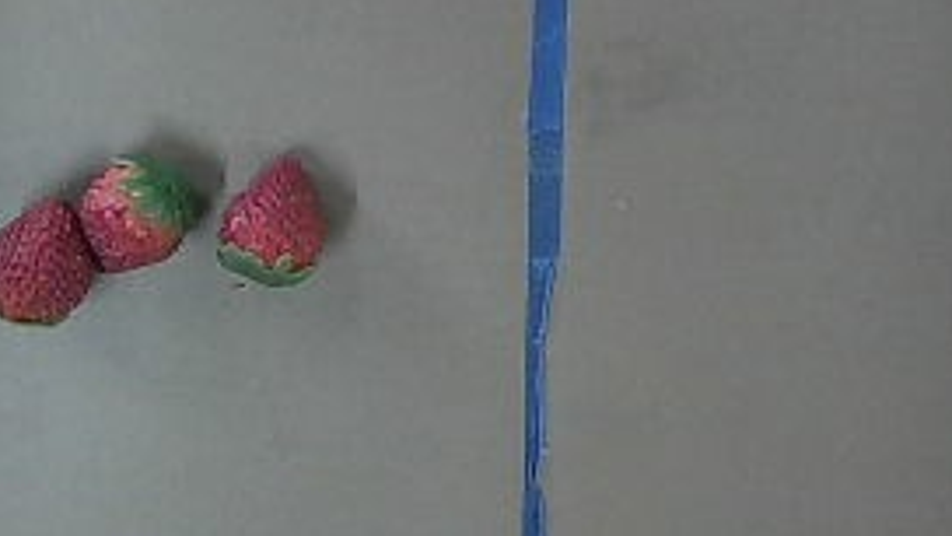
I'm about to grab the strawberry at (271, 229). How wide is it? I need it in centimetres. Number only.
3.2

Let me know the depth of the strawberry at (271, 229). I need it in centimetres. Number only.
46.0

